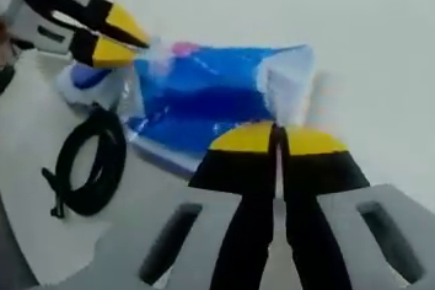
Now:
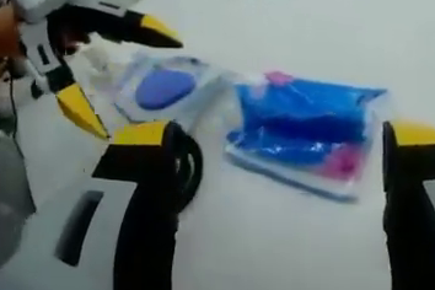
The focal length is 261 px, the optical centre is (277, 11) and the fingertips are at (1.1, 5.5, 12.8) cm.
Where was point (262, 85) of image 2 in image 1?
[166, 59]
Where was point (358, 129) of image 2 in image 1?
[260, 101]
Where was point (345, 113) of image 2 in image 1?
[246, 84]
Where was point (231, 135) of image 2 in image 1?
[133, 122]
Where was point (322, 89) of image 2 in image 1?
[228, 56]
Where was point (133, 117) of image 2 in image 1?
[69, 99]
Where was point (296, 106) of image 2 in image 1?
[200, 80]
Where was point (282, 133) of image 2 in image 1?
[186, 115]
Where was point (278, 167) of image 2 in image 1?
[181, 157]
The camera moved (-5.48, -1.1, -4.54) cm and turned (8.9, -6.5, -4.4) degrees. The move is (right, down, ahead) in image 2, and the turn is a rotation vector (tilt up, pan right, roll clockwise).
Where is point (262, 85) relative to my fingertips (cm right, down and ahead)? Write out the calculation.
Same point in image 1: (166, 59)
Lens distortion: too large to triangulate
Depth: about 25.3 cm
Right of the camera: about -1.5 cm
Down from the camera: about 7.4 cm
From the fingertips = (right, down, depth) - fingertips = (-1.5, 7.4, 25.3) - (1.1, 5.5, 12.8) = (-2.6, 1.9, 12.5) cm
Between the fingers? no
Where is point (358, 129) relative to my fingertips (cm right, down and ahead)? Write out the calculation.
Same point in image 1: (260, 101)
Lens distortion: too large to triangulate
Depth: about 16.6 cm
Right of the camera: about 5.8 cm
Down from the camera: about 8.4 cm
From the fingertips = (right, down, depth) - fingertips = (5.8, 8.4, 16.6) - (1.1, 5.5, 12.8) = (4.7, 2.9, 3.8) cm
Between the fingers? no
